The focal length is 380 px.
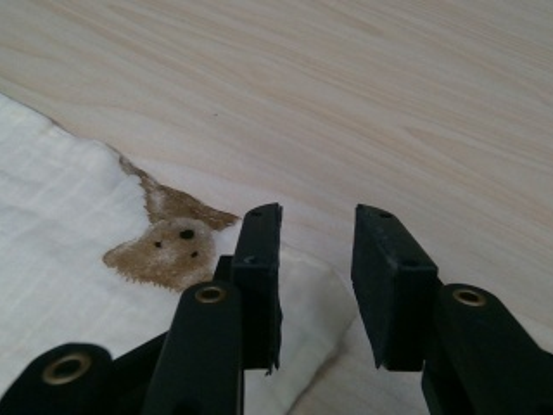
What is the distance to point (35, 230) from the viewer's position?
14.7 centimetres

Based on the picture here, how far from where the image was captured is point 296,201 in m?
0.155

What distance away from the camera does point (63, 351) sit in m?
0.060

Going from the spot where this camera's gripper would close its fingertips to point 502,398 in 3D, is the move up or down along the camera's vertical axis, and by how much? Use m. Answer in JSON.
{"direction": "down", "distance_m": 0.018}

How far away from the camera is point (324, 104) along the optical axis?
181 millimetres

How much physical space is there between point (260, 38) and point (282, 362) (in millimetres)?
163

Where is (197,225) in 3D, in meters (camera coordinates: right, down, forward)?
(-0.031, 0.007, 0.149)

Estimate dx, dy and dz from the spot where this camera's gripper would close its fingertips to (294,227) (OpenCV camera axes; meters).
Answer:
(-0.002, 0.001, 0.037)

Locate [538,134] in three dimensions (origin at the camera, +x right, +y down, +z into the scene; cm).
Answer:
(12.3, -3.4, 17.4)

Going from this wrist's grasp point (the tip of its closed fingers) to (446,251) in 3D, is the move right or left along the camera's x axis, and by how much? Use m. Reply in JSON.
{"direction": "right", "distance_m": 0.056}

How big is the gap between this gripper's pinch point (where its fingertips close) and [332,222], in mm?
40

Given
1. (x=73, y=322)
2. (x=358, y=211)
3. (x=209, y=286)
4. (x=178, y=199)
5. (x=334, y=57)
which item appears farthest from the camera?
(x=334, y=57)

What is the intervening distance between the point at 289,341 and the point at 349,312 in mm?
24

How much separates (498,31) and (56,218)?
244 mm

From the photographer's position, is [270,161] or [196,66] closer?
[270,161]

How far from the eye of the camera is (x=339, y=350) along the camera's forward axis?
0.128 meters

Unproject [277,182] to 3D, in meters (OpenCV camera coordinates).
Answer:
(0.001, -0.011, 0.159)

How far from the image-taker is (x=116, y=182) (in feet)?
0.519

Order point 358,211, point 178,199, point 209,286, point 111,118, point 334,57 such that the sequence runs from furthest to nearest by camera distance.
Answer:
point 334,57
point 111,118
point 178,199
point 358,211
point 209,286

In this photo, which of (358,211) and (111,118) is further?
(111,118)

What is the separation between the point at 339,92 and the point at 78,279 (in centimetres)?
14.1

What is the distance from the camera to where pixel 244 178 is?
6.30 inches

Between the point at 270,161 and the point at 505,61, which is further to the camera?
the point at 505,61

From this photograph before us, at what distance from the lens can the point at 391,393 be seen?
0.121 metres

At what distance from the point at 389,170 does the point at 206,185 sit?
79mm

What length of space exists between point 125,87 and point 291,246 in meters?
0.116

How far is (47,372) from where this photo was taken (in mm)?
55
